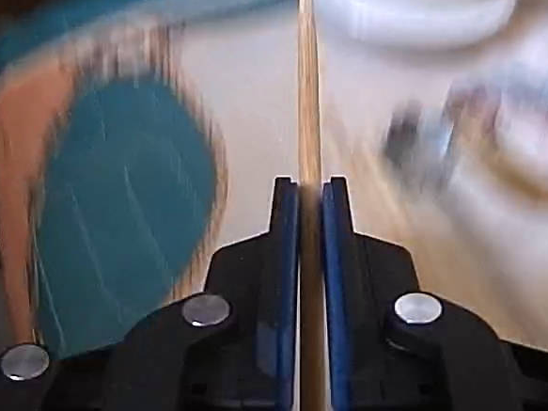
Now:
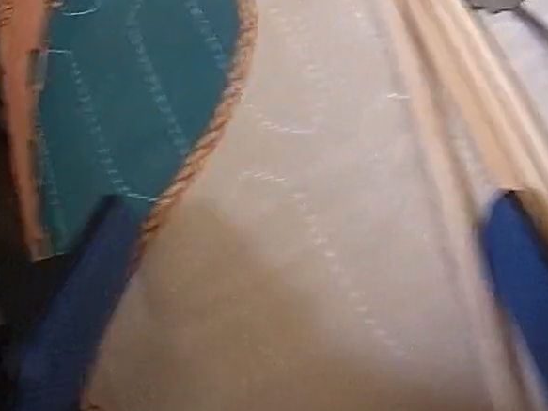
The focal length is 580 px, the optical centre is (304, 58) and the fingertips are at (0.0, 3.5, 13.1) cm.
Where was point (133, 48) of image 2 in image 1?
[125, 195]
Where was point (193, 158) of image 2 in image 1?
[176, 290]
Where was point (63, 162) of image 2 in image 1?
[62, 286]
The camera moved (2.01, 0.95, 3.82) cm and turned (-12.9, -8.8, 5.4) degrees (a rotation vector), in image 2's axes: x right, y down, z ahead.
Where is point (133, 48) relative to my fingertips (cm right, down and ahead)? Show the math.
Match in image 1: (125, 195)
Lens distortion: large, but it has little effect on this depth
Without the rotation = (125, 195) rotated by (12.9, 8.8, -5.4) degrees = (229, 71)
Shift in x = 229 - 133 = 96 px
Pixels from centre = 229 - 304 = -75 px
Depth = (focal length × move right - pixels from centre × move ahead) / shift = (580 × 2.01 - (-75) × 3.82) / 96 = (1165.8 - (-286.5)) / 96 = 1452.3 / 96 = 15.1 cm
Right of the camera = (x - centre x) × depth / focal length = (133 - 304) × 15.1 / 580 = -4.5 cm
Down from the camera = (y - centre y) × depth / focal length = (48 - 58) × 15.1 / 580 = -0.3 cm
From the fingertips = (right, down, depth) - fingertips = (-4.5, -0.3, 15.1) - (0.0, 3.5, 13.1) = (-4.5, -3.8, 2.0) cm
Between the fingers? no
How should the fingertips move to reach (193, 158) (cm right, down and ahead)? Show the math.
Match in image 1: (176, 290)
Lens distortion: large, but it has little effect on this depth
Without the rotation = (176, 290) rotated by (12.9, 8.8, -5.4) degrees = (287, 152)
Shift in x = 287 - 193 = 94 px
Pixels from centre = 287 - 304 = -17 px
Depth = (focal length × move right - pixels from centre × move ahead) / shift = (580 × 2.01 - (-17) × 3.82) / 94 = (1165.8 - (-64.94)) / 94 = 1230.74 / 94 = 13.1 cm
Right of the camera = (x - centre x) × depth / focal length = (193 - 304) × 13.1 / 580 = -2.5 cm
Down from the camera = (y - centre y) × depth / focal length = (158 - 58) × 13.1 / 580 = 2.3 cm
From the fingertips = (right, down, depth) - fingertips = (-2.5, 2.3, 13.1) - (0.0, 3.5, 13.1) = (-2.5, -1.2, 0.0) cm
Between the fingers? maybe
